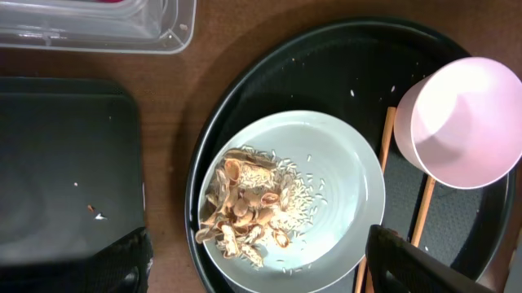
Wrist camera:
sideways + vertical offset from gripper axis to the shallow tray seen at column 341, row 72
Answer in cm. Use signs: + is right and up. (+7.9, +2.3)
Would the gripper have to move left or right to meet the plate seen at column 303, row 134? right
What's the camera depth reading for the shallow tray seen at column 341, row 72 in cm? 26.4
Report the distance the plate seen at column 303, row 134 lies ahead of the fingertips along the gripper's heading. Answer in cm. 16.9
Left/right offset of the chopstick seen at column 390, row 113 with respect to the end effector in cm? Use signs: + is right. +13.5
